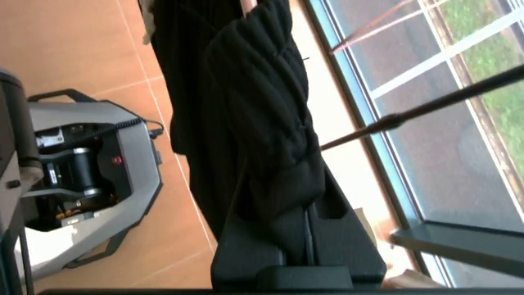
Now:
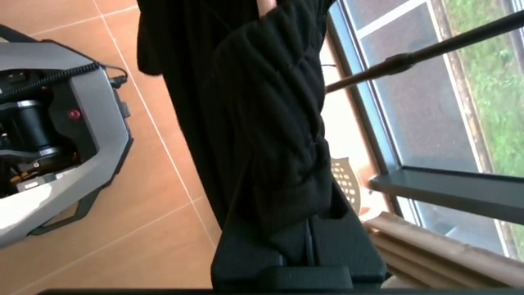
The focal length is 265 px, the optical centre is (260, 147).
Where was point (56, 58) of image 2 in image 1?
[109, 114]
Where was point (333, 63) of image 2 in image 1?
[349, 119]
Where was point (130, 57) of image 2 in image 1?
[166, 114]
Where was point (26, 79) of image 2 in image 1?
[84, 130]
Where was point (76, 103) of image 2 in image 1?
[119, 151]
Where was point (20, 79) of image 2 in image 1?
[79, 131]
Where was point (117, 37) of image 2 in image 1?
[158, 97]
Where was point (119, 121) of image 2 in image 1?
[153, 167]
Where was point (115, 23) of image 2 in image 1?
[157, 86]
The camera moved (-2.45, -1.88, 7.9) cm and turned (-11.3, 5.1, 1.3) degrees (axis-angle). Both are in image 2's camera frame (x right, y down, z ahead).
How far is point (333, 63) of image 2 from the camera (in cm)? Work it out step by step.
Match in image 1: (349, 119)
Lens distortion: small
Without the rotation = (349, 119) rotated by (11.3, -5.1, -1.3) degrees = (325, 64)
Parallax in x = 325 - 333 = -8 px, too small to triangulate
Estimated depth: about 139.9 cm
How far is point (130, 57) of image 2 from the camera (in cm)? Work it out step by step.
Match in image 1: (166, 114)
Lens distortion: small
Without the rotation = (166, 114) rotated by (11.3, -5.1, -1.3) degrees = (132, 59)
Parallax in x = 132 - 130 = 2 px, too small to triangulate
Estimated depth: about 104.0 cm
